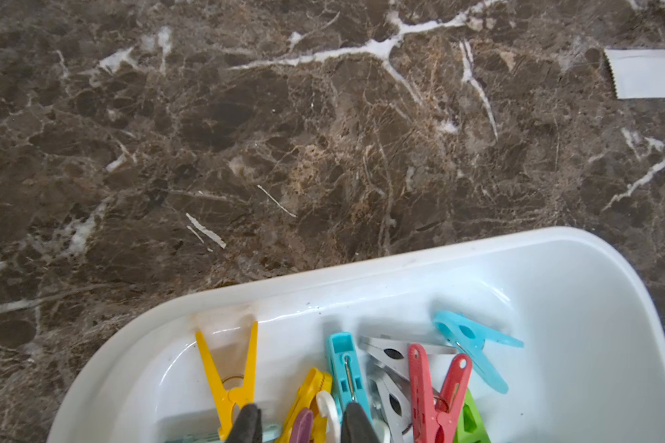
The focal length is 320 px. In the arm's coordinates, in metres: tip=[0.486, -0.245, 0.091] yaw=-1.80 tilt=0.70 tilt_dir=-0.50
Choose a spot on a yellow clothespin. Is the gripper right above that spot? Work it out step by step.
Yellow clothespin: at (227, 399)
Going straight down, the gripper lands at: (270, 378)
Gap right in the image ≈ -0.022 m
Gap up in the image ≈ -0.004 m
Image right, in the arm's axes = (cos(yaw), sin(yaw)) = (cos(-1.80), sin(-1.80)) = (-0.227, -0.974)
Image up, in the arm's axes = (-sin(yaw), cos(yaw)) = (0.974, -0.227)
Move = gap right × image right + gap up × image up = -0.022 × (-0.227, -0.974) + (-0.004) × (0.974, -0.227) = (0.001, 0.022) m
Goal = tip + move = (0.486, -0.245) + (0.001, 0.022) = (0.487, -0.223) m
Distance to move = √(0.001² + 0.022²) = 0.022 m
Lined up (within 0.02 m)? 0.022 ≥ 0.02, so no
